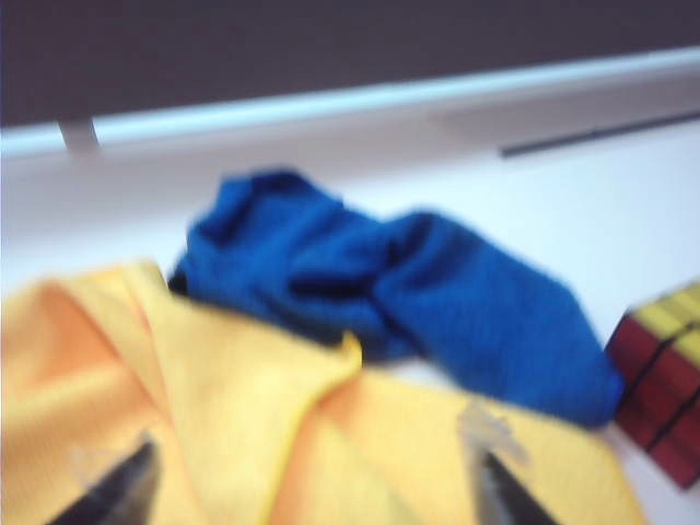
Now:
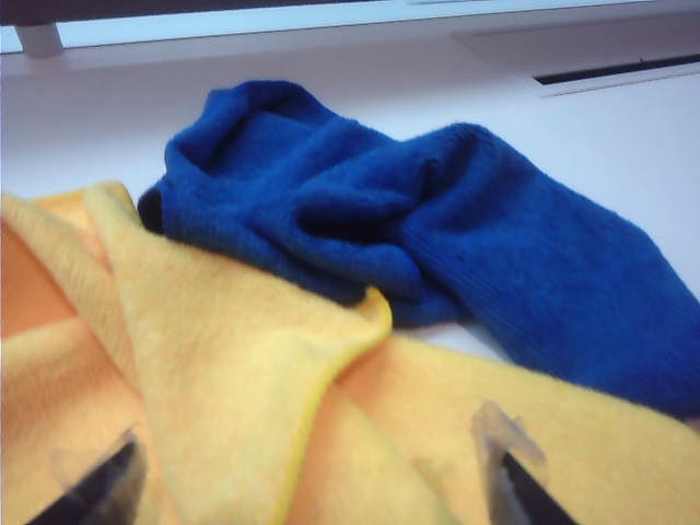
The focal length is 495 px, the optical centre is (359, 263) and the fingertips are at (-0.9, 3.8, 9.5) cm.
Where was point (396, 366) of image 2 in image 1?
[365, 393]
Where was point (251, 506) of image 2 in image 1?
[250, 494]
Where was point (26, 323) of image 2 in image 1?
[79, 365]
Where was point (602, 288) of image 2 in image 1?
[530, 332]
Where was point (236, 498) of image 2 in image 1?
[240, 488]
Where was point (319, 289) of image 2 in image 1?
[306, 338]
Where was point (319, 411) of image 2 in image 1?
[304, 427]
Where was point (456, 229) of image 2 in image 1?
[415, 289]
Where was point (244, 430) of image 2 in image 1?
[246, 441]
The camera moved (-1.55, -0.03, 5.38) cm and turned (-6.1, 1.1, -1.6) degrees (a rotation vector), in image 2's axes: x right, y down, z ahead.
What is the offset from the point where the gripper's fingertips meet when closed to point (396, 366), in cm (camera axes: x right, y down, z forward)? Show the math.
Match in image 1: (365, 393)
Lens distortion: small
Corrected for the turn = (365, 393) rotated by (6.1, -1.1, 1.6) degrees = (353, 338)
Disparity in x = 353 - 396 = -43 px
Pixels from centre = 353 - 359 = -6 px
Depth = (focal length · move right - pixels from centre · move ahead) / disparity = (495 · (-1.55) - (-6) · 5.38) / (-43) = (-767.25 - (-32.28)) / (-43) = -734.97 / (-43) = 17.1 cm
Right of the camera = (x - centre x) · depth / focal length = (396 - 359) · 17.1 / 495 = 1.3 cm
Down from the camera = (y - centre y) · depth / focal length = (366 - 263) · 17.1 / 495 = 3.6 cm
From the fingertips = (right, down, depth) - fingertips = (1.3, 3.6, 17.1) - (-0.9, 3.8, 9.5) = (2.2, -0.2, 7.6) cm
Between the fingers? no
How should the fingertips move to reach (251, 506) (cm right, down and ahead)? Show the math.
Match in image 1: (250, 494)
Lens distortion: small
Corrected for the turn = (250, 494) rotated by (6.1, -1.1, 1.6) degrees = (239, 430)
Disparity in y = 430 - 506 = -76 px
Pixels from centre = 430 - 263 = 167 px
Depth = (focal length · move down - pixels from centre · move ahead) / disparity = (495 · (-0.03) - 167 · 5.38) / (-76) = (-14.85 - 898.46) / (-76) = -913.31 / (-76) = 12.0 cm
Right of the camera = (x - centre x) · depth / focal length = (251 - 359) · 12.0 / 495 = -2.6 cm
Down from the camera = (y - centre y) · depth / focal length = (506 - 263) · 12.0 / 495 = 5.9 cm
From the fingertips = (right, down, depth) - fingertips = (-2.6, 5.9, 12.0) - (-0.9, 3.8, 9.5) = (-1.7, 2.1, 2.5) cm
Between the fingers? no
